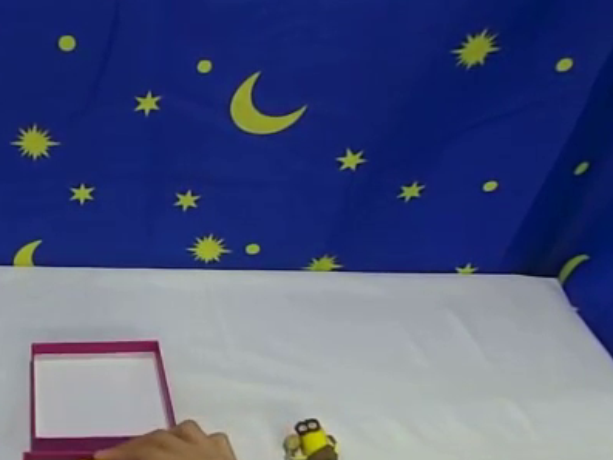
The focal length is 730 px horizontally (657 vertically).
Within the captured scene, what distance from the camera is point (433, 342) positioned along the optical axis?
2.626ft

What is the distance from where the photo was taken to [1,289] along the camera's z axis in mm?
727

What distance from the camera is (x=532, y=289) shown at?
0.919 m

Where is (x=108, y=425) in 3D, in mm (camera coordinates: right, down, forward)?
(-160, 186, 600)

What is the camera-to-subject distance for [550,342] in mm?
839

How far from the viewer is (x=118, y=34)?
2.140ft

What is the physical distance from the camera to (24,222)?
2.440 ft

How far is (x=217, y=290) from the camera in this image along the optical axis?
2.622 feet

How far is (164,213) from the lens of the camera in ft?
2.546

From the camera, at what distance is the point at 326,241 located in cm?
83.9
